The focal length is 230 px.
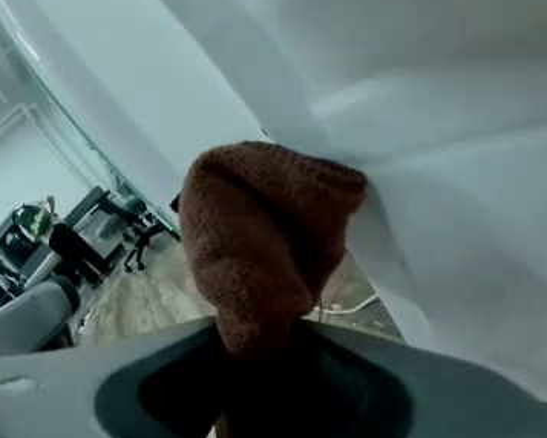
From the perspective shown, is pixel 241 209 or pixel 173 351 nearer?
pixel 173 351

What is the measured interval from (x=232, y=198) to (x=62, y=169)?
177.63 inches

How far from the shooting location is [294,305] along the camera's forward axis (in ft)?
0.311

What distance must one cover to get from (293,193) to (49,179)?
4572mm

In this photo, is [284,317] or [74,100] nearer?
[284,317]

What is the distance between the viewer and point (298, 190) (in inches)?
3.79

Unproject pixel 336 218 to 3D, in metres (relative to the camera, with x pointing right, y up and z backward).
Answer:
(0.028, 0.000, -0.101)

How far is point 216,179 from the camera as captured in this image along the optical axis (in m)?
0.095

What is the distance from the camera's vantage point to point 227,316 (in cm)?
8.6

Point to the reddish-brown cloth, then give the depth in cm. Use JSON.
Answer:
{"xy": [268, 221], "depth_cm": 9.8}

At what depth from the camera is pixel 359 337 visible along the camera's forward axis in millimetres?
81

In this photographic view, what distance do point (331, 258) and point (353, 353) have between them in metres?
0.046

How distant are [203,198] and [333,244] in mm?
62

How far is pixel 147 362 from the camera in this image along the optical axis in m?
0.061

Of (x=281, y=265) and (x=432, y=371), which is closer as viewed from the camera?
(x=432, y=371)

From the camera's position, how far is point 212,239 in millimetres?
89

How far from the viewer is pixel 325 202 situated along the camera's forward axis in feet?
0.323

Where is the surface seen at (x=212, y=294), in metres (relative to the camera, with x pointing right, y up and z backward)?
(-0.024, -0.030, -0.088)
